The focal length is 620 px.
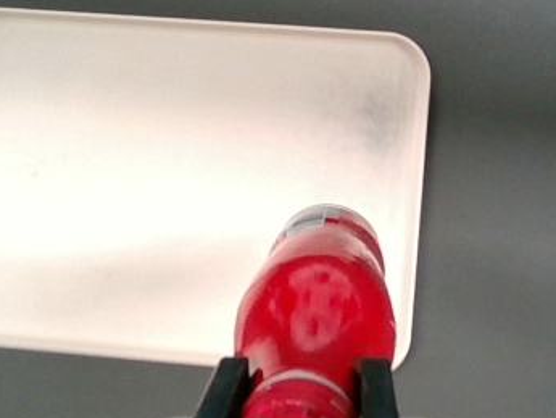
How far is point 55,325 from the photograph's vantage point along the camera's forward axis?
20.32 inches

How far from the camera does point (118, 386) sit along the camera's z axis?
1.685 feet

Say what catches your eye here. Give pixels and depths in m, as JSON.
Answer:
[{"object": "bottle", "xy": [311, 309], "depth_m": 0.151}]

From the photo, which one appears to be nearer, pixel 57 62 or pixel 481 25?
pixel 481 25

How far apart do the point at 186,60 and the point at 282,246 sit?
1.112 feet

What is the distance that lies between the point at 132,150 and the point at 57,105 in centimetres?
7.1

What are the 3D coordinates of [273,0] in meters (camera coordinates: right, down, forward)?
(-0.003, -0.162, 0.478)

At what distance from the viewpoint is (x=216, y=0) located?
0.484 m

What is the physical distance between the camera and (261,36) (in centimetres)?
48.1

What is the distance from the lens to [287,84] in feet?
1.579

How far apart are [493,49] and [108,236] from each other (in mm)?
335

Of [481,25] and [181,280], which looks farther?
[181,280]

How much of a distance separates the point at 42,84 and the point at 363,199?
0.884 feet

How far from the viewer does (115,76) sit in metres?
0.498

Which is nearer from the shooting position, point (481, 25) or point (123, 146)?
point (481, 25)

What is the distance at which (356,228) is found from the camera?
20.7 centimetres

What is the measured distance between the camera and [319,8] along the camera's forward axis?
1.556ft

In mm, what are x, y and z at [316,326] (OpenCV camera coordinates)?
(9, 28, 148)
